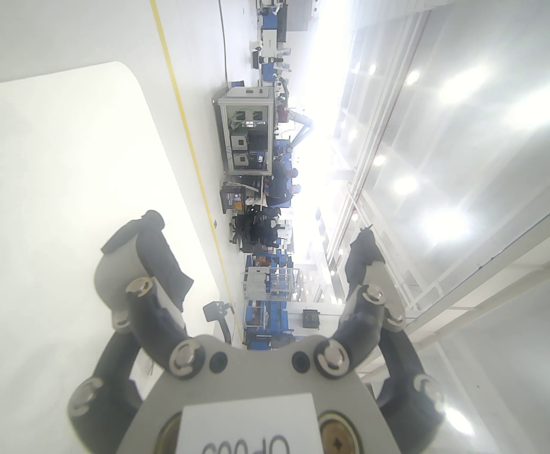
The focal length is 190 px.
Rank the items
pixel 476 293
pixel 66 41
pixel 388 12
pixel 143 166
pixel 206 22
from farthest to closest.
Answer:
pixel 388 12 > pixel 476 293 > pixel 206 22 > pixel 143 166 > pixel 66 41

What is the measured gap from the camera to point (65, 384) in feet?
0.840

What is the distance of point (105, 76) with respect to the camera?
0.307 meters

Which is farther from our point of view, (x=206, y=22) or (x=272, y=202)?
(x=272, y=202)

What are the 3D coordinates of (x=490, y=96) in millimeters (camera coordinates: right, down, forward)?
(3881, -2212, 3299)

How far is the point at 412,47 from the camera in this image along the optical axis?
4.719 meters

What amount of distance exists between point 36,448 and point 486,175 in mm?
5266

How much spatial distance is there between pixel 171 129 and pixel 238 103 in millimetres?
1533

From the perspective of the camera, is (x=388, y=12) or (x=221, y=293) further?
(x=388, y=12)

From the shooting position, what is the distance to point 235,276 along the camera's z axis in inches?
191.72

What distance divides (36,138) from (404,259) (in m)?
6.129

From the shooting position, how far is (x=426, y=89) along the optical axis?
4457 mm

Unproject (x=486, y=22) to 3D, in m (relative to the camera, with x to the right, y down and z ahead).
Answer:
(3.928, -3.587, 3.387)

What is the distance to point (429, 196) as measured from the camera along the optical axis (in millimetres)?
4327

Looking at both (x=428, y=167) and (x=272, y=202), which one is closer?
(x=272, y=202)

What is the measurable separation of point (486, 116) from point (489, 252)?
7.744 ft

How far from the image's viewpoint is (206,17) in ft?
8.086

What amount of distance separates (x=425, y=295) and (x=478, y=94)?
406.8cm

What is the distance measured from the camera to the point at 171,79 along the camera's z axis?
171.1 cm

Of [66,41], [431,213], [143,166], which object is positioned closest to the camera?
[66,41]

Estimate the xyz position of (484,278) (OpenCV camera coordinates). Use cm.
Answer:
(357.8, 86.6, 312.6)

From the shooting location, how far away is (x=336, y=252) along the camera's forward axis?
767.1 cm

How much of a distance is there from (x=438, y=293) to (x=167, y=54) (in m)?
5.958
